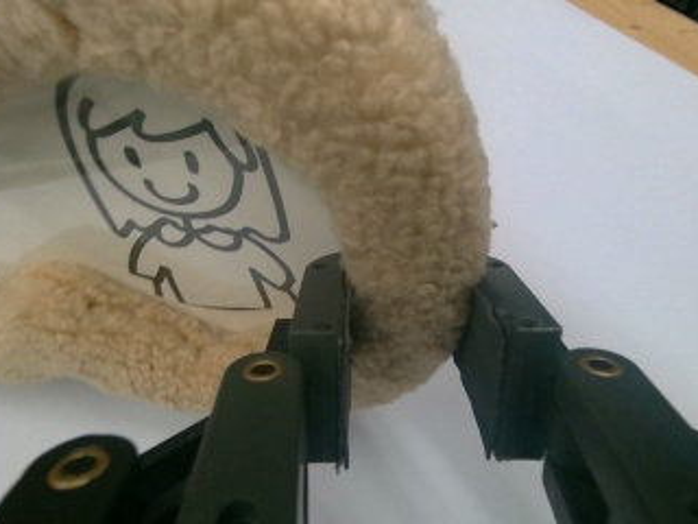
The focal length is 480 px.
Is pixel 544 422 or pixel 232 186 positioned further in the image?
pixel 232 186

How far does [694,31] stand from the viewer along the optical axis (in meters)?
0.29

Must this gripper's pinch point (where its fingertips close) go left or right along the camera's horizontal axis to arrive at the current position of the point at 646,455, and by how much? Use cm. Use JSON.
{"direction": "right", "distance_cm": 2.2}

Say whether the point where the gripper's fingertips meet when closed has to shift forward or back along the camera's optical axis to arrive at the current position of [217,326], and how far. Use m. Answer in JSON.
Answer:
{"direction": "forward", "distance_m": 0.039}

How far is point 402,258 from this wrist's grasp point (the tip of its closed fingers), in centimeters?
2.7

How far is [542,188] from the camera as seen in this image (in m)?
0.22

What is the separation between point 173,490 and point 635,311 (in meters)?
0.18

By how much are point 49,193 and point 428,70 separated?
9.6 centimetres

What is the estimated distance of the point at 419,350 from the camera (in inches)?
3.76

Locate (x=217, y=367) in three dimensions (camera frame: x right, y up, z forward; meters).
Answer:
(-0.039, -0.031, 0.141)

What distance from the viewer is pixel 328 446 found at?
3.03 inches

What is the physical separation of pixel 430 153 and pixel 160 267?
3.61 inches

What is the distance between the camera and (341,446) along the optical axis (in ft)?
0.26

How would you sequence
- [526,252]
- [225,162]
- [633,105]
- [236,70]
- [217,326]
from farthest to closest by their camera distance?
[633,105], [526,252], [217,326], [225,162], [236,70]

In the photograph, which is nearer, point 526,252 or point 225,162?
point 225,162

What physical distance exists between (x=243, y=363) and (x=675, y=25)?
14.16 inches

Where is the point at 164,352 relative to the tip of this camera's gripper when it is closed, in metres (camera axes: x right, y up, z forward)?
(-0.067, -0.020, 0.029)

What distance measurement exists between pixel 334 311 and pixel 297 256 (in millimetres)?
44

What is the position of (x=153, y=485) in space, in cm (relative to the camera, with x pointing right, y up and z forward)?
(-2.5, -2.9, 6.2)

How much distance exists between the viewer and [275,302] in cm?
14.0

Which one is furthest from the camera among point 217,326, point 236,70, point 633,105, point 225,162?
point 633,105

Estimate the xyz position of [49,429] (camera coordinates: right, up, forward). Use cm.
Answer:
(-10.6, -5.9, 17.1)

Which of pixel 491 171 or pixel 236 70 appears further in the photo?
pixel 491 171

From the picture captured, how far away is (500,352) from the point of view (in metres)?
0.08

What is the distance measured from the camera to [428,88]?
73 mm

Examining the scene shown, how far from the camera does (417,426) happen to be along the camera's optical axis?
165 millimetres
